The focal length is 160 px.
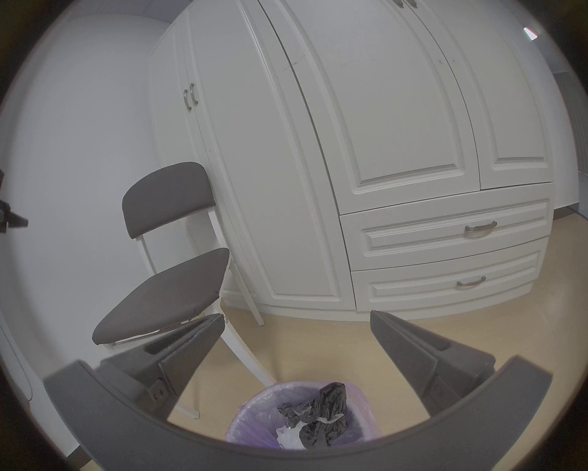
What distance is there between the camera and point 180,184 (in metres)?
0.488

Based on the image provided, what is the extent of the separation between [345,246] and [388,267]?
14.7 cm

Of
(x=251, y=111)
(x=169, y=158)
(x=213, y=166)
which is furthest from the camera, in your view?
(x=169, y=158)

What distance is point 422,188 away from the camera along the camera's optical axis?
0.315 metres

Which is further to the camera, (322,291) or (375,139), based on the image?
(322,291)

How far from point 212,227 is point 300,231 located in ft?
1.363

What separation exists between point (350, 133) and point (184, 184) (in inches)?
22.14

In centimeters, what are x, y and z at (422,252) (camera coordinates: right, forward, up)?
(36.0, 36.8, -4.6)

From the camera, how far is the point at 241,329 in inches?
28.13

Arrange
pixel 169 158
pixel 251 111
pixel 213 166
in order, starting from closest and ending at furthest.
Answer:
pixel 251 111 → pixel 213 166 → pixel 169 158

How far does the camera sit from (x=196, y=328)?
6.5 centimetres

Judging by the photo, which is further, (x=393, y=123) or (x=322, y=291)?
(x=322, y=291)

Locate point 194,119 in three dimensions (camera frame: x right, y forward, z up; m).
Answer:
(-0.391, 0.474, 0.457)

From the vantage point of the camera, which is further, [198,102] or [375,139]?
[198,102]

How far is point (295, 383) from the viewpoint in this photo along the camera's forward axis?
0.399m

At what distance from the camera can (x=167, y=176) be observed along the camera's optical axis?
1.548 feet

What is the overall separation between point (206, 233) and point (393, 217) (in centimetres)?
74.6

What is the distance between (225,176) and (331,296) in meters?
0.578

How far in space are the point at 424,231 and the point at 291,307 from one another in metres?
0.590

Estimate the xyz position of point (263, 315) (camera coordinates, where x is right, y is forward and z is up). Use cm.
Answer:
(-16.0, 77.8, -41.8)

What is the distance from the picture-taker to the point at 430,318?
0.436m

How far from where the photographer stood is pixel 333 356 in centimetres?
46.7

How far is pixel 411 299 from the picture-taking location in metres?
0.433
